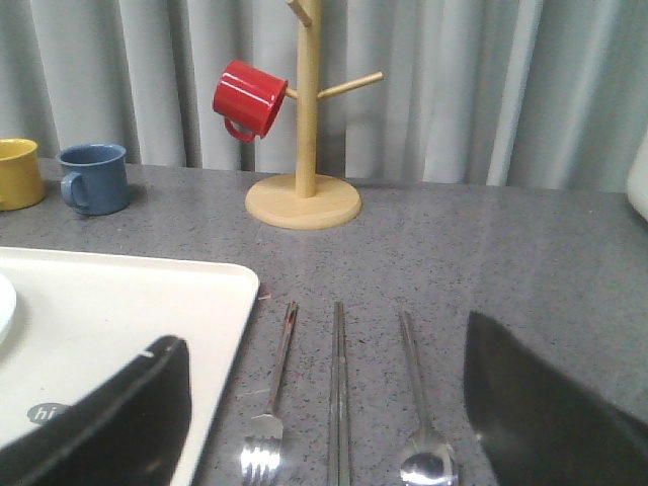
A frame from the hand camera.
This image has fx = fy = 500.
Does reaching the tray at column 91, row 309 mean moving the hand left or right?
Left
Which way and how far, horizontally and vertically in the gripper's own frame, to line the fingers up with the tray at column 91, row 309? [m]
Left by 0.204 m / down by 0.145 m
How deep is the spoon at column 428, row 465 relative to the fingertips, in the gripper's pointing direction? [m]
0.146 m
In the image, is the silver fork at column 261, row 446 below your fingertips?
Yes
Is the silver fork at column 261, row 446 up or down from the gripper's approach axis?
Down
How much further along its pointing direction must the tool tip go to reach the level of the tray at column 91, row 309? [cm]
28.5 cm
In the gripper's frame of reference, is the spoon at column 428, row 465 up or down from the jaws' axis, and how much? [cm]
Down by 17.7 cm
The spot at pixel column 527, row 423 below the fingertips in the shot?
Yes
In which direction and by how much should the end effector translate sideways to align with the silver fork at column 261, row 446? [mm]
Left by 42 mm
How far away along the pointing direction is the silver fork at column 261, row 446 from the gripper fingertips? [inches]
6.0 in
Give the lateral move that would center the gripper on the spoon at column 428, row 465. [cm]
Right by 6.3 cm
